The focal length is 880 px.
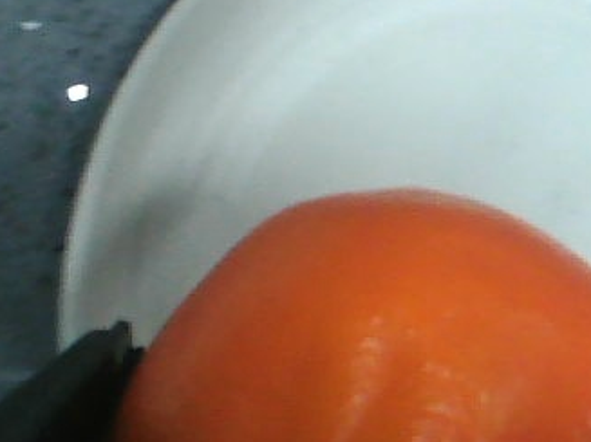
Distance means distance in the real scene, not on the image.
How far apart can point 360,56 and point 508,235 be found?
115 millimetres

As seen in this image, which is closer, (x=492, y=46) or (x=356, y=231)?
(x=356, y=231)

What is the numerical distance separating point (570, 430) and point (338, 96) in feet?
0.428

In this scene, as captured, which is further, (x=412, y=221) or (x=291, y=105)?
(x=291, y=105)

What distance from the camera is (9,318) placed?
18.9 centimetres

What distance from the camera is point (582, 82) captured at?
221 mm

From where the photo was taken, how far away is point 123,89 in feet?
0.567

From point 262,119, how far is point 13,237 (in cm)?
5.7

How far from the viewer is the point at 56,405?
92mm

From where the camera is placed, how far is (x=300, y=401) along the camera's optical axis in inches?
3.36

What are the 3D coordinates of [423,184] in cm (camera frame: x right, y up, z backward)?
(3.0, 0.9, -20.8)

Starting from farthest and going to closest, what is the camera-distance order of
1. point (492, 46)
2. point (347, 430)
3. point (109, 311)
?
point (492, 46) > point (109, 311) > point (347, 430)

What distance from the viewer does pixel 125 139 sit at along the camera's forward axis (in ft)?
0.572

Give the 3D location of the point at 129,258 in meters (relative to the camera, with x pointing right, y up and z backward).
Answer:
(-0.035, -0.008, -0.193)

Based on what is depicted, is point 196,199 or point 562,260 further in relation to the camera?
point 196,199

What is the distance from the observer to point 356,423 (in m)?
0.083

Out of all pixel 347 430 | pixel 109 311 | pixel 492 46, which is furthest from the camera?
pixel 492 46

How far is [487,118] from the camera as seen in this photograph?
21.4 cm

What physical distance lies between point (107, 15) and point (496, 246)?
133 millimetres

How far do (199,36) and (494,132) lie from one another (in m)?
0.077

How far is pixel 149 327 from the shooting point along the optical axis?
7.58 inches

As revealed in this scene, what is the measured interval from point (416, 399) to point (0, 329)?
0.415 ft

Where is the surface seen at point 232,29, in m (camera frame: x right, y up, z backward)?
(-0.013, 0.040, -0.188)
